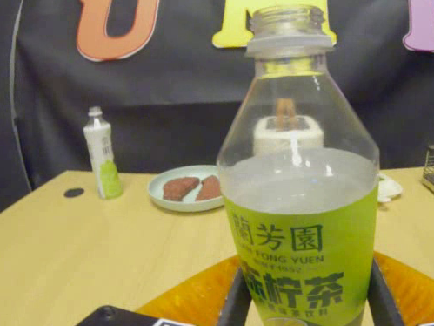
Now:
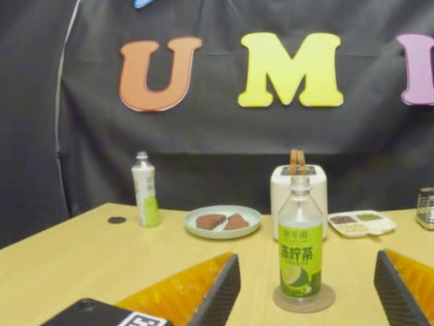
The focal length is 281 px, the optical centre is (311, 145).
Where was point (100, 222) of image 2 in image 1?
[57, 197]
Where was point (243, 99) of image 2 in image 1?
[218, 39]
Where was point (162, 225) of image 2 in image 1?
[123, 195]
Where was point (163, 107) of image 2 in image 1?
[124, 54]
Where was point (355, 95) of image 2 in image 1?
[350, 36]
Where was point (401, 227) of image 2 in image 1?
[408, 191]
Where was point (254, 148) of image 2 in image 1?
[232, 95]
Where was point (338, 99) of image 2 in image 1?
[331, 39]
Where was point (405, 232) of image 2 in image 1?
[413, 197]
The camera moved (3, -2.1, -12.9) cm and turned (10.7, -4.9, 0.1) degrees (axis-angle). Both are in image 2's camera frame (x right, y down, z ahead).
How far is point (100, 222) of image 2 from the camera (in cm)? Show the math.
Match in image 1: (57, 197)
Lens distortion: too large to triangulate
Estimated depth ≈ 55.5 cm
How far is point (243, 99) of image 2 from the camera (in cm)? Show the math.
Match in image 1: (218, 39)
Lens distortion: too large to triangulate
Estimated depth ≈ 85.3 cm
